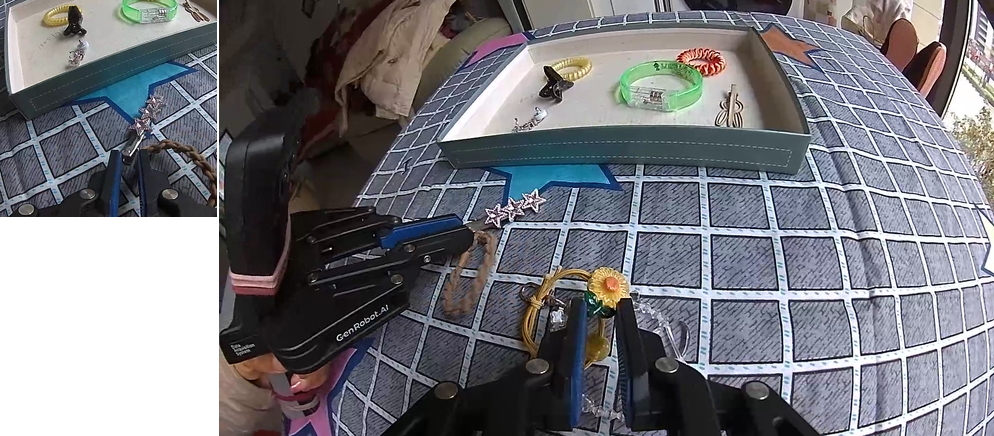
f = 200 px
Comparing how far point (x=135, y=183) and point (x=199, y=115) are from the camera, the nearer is point (x=135, y=183).
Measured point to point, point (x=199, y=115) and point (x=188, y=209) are 10.1 cm apart.
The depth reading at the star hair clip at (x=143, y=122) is 15.1 cm.
